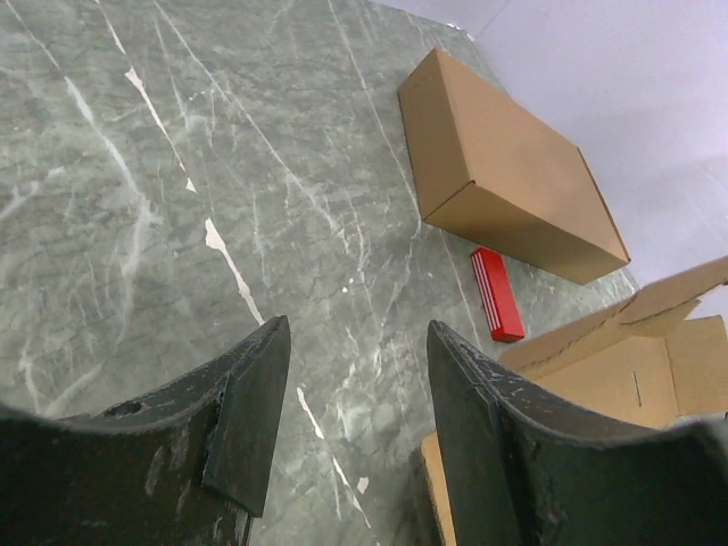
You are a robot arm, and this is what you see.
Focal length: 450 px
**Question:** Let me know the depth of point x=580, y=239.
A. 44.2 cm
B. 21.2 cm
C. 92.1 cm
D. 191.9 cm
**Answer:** A

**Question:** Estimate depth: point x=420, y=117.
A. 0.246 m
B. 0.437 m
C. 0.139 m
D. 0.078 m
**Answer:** B

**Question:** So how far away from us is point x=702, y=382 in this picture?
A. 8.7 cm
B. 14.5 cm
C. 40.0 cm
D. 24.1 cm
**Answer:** C

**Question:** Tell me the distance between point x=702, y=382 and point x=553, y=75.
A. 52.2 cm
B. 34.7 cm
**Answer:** A

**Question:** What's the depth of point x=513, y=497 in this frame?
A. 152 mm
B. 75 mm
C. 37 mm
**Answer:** B

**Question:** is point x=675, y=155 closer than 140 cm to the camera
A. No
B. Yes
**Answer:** B

